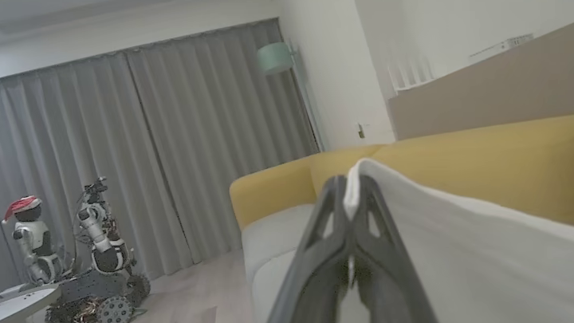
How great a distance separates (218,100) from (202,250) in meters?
1.400

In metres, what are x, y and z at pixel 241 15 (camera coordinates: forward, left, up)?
(3.834, 0.425, 1.407)

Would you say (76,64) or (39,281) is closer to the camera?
(39,281)

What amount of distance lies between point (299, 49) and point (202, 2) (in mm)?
1076

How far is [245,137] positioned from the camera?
151.15 inches

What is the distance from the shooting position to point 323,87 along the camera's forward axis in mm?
3084

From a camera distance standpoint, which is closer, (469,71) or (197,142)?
(469,71)

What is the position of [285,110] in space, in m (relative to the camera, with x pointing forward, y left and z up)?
(3.905, 0.005, 0.506)

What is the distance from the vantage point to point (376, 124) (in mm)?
2248

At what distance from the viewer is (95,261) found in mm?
2790

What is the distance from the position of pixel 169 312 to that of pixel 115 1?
255.0 centimetres

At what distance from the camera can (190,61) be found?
3.813 m

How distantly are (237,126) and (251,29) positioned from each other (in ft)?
3.205

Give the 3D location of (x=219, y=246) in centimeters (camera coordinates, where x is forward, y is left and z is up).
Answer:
(377.0, 61.0, -79.0)

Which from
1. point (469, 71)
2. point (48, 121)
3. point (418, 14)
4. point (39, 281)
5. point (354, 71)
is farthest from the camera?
point (48, 121)

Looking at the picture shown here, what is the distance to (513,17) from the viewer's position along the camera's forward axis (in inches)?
53.10

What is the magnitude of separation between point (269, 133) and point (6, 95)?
222.2cm

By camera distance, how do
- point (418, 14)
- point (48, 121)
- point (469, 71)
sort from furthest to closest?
point (48, 121) > point (418, 14) > point (469, 71)

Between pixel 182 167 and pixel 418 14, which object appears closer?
pixel 418 14

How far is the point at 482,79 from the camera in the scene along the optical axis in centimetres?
123.5

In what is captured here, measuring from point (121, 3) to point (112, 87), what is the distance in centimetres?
72.8

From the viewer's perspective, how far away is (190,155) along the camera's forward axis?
376.8cm

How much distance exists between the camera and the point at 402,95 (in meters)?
1.859
